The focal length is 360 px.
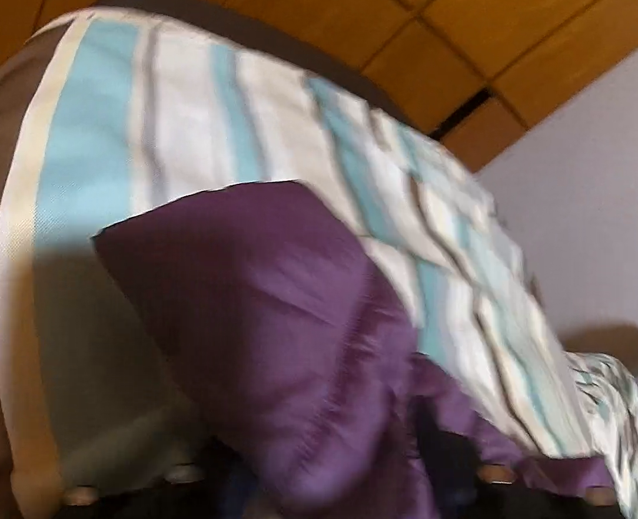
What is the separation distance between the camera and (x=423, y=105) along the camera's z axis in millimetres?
1001

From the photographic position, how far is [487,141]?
1215 mm

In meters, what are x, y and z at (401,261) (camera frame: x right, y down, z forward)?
(0.054, 0.001, 0.236)

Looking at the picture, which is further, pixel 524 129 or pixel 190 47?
pixel 524 129

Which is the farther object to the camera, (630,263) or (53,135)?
(630,263)

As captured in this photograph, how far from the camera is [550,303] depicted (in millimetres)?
1097

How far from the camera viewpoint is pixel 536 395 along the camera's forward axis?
0.267 meters

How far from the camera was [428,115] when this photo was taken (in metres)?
1.042

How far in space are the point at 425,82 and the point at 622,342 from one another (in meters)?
1.026

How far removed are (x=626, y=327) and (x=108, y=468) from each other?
1330mm

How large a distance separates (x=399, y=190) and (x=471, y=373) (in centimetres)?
16.3

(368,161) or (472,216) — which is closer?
(368,161)

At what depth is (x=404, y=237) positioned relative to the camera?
26.3 centimetres

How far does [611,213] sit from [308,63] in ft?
3.740

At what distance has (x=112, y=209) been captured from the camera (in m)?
0.135

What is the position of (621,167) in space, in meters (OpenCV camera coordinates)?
(1.043, -0.382, 0.929)

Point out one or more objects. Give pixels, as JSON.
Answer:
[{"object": "long purple sleeve", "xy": [282, 323]}]

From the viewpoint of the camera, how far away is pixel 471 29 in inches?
30.51
